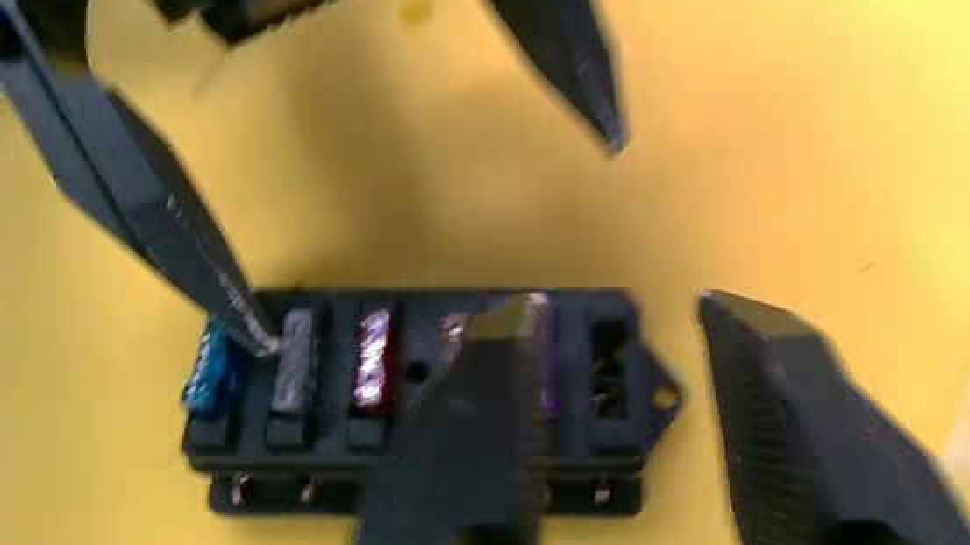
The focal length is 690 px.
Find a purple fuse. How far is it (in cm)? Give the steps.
Pixel: (372, 382)
Edges: (371, 312), (371, 416)
Span in the image = 416 − 312 = 104 px
Actual span ≈ 2.2 cm
Distance from the camera = focal length × actual span ÷ span in the image = 690 × 2.2 ÷ 104 = 14.6 cm
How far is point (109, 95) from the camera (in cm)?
11.8
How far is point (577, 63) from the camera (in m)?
0.140
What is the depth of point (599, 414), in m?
0.143
